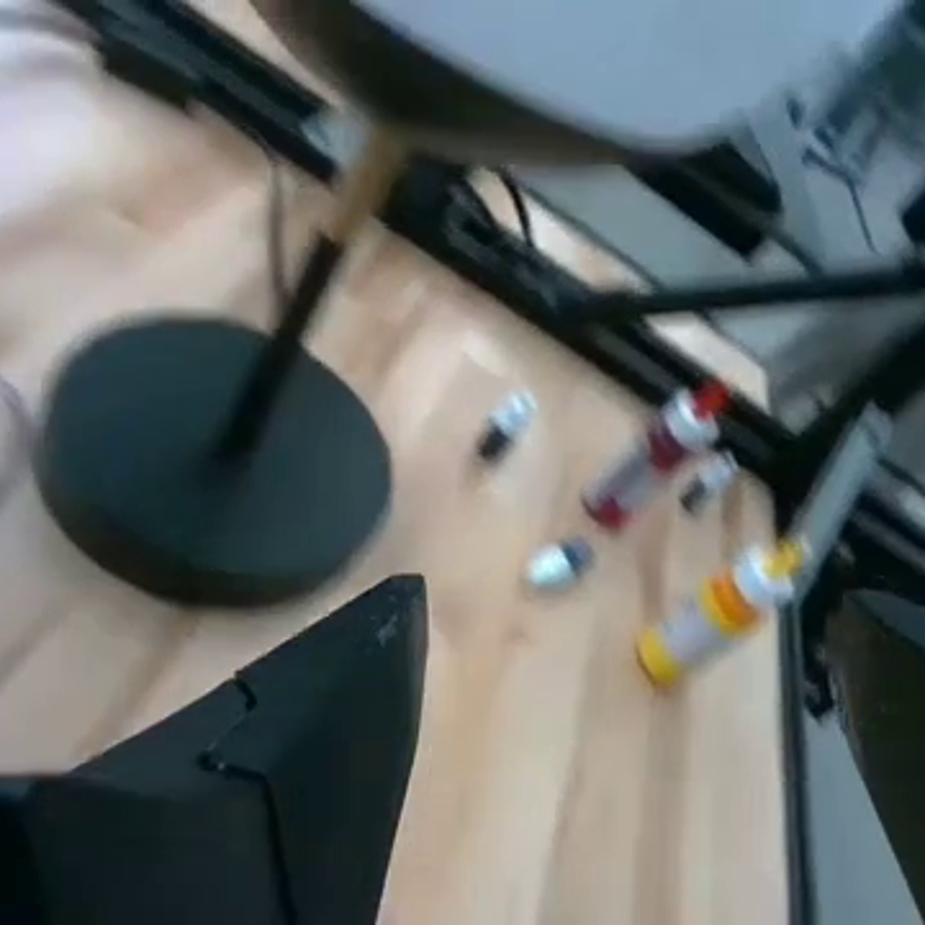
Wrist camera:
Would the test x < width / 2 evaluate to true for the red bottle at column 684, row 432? No
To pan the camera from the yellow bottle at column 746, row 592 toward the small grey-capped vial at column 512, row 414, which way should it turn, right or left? Left
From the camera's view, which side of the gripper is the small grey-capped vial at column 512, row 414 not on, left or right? Right
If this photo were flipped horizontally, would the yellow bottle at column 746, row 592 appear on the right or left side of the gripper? Left
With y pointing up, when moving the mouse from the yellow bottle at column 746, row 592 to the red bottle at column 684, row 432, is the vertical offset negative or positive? Positive
